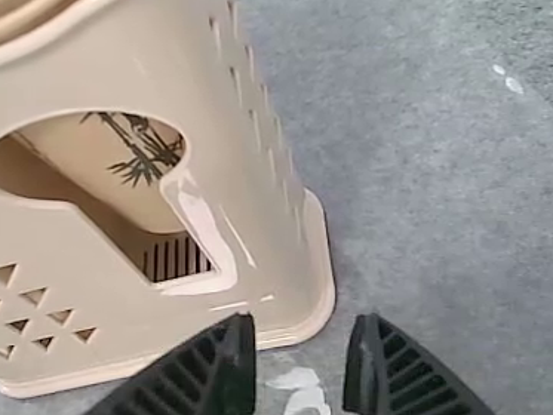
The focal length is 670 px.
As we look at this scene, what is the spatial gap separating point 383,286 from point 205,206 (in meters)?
0.103

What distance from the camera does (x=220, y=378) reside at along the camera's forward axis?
0.114m

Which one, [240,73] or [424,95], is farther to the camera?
[424,95]

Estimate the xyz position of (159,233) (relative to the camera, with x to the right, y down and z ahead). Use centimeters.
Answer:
(-3.5, 0.8, 20.2)

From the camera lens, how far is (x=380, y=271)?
0.859ft

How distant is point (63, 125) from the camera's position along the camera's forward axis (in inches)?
6.27

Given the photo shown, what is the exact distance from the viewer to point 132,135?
0.537 feet

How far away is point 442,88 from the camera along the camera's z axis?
0.307 metres

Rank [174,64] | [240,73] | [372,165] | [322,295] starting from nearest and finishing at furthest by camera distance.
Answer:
[174,64] < [240,73] < [322,295] < [372,165]

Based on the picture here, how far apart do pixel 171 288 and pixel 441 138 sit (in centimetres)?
14.3

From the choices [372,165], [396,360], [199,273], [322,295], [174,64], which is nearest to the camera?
[396,360]

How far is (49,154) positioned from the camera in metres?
0.169

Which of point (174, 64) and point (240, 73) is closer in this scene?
point (174, 64)

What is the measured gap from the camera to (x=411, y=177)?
283 mm

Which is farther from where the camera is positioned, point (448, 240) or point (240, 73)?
point (448, 240)

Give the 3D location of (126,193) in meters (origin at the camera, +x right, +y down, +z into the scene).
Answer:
(-0.041, -0.004, 0.184)

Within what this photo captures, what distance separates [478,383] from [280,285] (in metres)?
0.076

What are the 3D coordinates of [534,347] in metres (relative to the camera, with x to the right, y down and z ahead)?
(0.089, 0.048, 0.226)

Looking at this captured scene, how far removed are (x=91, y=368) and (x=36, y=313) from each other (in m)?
0.048

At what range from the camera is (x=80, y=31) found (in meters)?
0.129

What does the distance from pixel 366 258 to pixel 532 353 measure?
0.073 meters

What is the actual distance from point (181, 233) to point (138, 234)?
1.3 cm

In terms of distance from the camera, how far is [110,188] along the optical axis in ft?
0.596
